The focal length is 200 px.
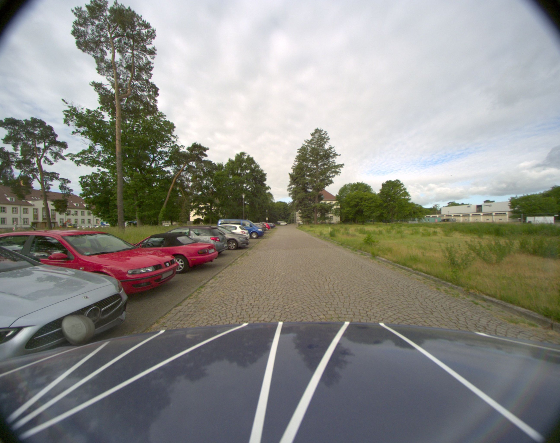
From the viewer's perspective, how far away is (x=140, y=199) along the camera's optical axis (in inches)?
1573

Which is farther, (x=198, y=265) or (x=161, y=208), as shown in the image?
(x=161, y=208)

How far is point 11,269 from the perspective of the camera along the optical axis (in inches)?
114

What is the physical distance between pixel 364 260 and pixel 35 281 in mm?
9545

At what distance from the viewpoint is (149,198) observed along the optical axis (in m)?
42.5

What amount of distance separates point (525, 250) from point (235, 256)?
39.6 feet

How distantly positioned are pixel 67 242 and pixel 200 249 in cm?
310

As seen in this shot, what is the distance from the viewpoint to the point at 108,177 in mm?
61409

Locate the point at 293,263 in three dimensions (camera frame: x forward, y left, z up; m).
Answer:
(7.97, -0.50, -1.61)

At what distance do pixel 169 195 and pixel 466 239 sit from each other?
153ft

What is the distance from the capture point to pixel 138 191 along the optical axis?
142 ft

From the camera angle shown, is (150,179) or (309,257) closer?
(309,257)

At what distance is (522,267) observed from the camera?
639cm

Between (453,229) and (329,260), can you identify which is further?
(453,229)

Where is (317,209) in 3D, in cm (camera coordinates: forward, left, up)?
(5803, -1084, 406)

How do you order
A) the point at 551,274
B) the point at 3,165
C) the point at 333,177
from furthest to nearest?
1. the point at 333,177
2. the point at 3,165
3. the point at 551,274

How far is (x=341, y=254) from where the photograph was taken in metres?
10.3

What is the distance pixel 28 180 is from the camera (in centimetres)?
3688

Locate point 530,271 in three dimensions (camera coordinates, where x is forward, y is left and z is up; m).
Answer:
(5.99, -7.60, -1.46)

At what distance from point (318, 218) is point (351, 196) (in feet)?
47.5

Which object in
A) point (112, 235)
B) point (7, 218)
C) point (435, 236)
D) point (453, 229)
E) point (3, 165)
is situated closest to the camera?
point (112, 235)

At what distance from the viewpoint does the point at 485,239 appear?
14.4m

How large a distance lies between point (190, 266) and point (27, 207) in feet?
374
